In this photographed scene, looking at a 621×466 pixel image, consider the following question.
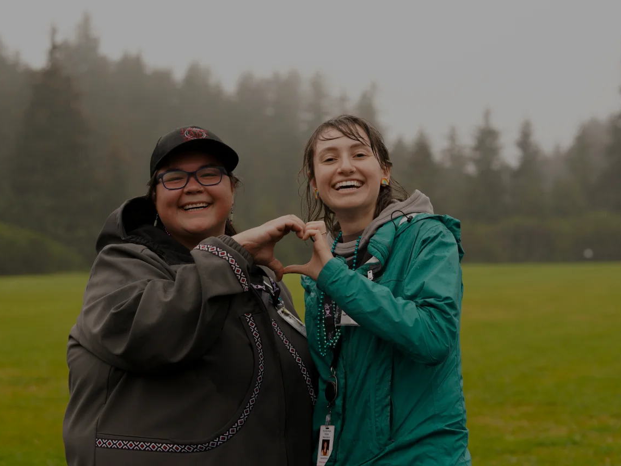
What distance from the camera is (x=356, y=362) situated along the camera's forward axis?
2.80 m

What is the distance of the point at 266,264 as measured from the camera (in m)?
2.88

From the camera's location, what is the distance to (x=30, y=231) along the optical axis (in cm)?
6340

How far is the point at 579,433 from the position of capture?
28.5ft

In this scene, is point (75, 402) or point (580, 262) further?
point (580, 262)

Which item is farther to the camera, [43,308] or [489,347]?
[43,308]

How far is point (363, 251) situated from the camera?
2.94 meters

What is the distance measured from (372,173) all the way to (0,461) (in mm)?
6022

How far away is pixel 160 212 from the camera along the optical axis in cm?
317

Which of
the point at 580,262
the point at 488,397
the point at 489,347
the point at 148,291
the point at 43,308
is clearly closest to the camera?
the point at 148,291

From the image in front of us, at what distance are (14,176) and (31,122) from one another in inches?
217

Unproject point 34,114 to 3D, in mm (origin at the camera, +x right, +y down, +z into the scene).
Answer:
(-25815, -11125, 68813)

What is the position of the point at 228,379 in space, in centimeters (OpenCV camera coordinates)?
(-31, 55, 279)

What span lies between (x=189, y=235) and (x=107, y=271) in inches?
18.6

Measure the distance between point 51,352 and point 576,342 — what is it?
11.6 m

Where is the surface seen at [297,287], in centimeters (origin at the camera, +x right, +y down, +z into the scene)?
(-48, 210, 2842)

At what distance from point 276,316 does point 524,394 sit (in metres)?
8.90

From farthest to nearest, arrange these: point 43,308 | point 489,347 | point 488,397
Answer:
1. point 43,308
2. point 489,347
3. point 488,397

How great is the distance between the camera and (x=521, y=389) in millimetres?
11543

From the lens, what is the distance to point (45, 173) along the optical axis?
67.5 metres

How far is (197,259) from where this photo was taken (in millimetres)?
2613

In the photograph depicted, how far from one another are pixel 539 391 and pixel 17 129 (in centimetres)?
7089
